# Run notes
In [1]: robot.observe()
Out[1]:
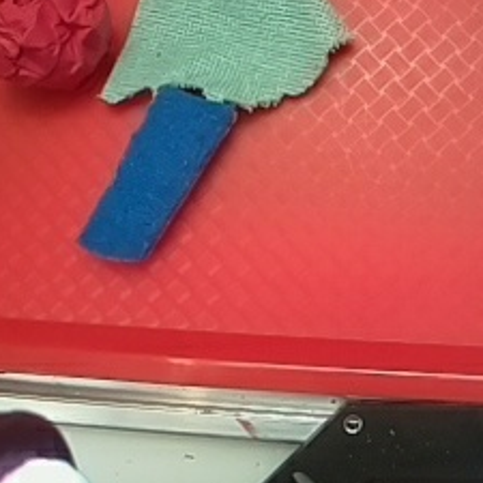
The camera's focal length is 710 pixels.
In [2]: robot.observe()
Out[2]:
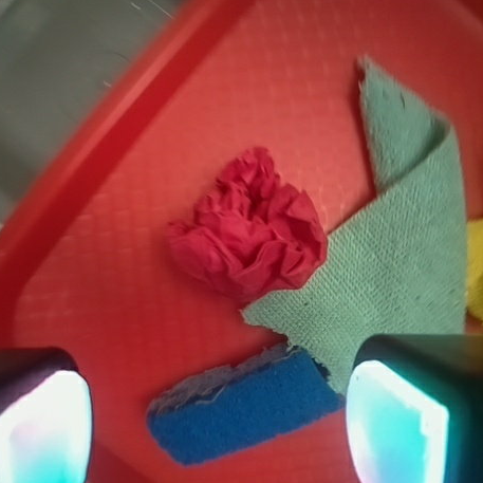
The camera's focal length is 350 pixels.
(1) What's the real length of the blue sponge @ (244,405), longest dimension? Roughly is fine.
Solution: around 76mm
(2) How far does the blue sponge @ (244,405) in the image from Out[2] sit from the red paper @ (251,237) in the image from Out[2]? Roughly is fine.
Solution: Around 68mm, point to point.
